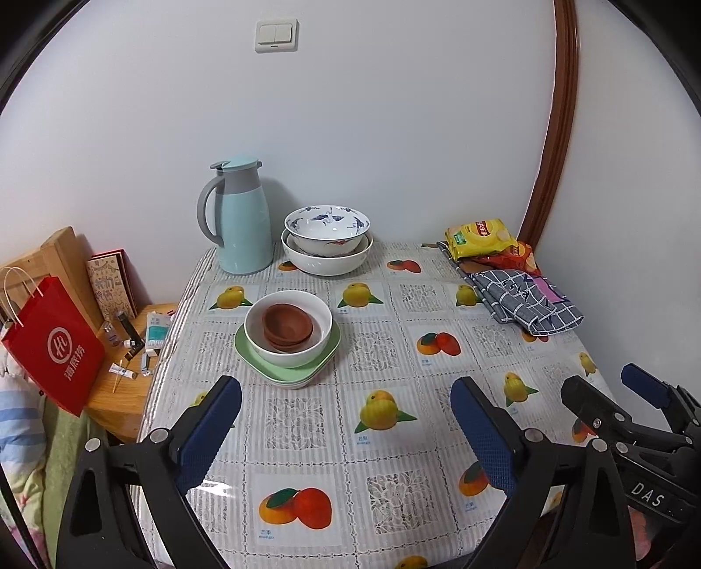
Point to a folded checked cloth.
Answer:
(525,298)

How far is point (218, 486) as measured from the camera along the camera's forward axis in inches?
9.49

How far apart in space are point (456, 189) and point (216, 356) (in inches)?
27.24

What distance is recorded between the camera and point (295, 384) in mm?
337

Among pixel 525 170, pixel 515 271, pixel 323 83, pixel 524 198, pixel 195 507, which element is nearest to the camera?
pixel 195 507

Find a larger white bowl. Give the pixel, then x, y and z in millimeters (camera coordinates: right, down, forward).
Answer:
(326, 263), at (-36, -76, 502)

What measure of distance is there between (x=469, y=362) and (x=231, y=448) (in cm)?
39.0

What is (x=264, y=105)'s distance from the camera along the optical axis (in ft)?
1.452

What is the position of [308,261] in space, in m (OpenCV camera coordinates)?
(-0.070, -0.081, 0.502)

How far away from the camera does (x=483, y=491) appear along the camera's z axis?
0.833 ft

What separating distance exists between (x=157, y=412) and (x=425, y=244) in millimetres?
726

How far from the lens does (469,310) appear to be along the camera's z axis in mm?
521

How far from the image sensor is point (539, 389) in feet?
1.228

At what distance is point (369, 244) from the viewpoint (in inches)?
21.29

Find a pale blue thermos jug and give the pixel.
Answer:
(238, 216)

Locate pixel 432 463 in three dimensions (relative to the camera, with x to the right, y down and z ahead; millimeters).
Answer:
(111, 205, 290)

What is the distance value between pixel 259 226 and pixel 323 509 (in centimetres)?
50.0

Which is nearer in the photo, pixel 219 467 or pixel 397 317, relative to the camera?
pixel 219 467

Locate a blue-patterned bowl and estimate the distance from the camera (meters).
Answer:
(326, 230), 0.621 meters

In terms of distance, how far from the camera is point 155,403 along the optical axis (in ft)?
1.003

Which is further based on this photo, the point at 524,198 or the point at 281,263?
the point at 524,198
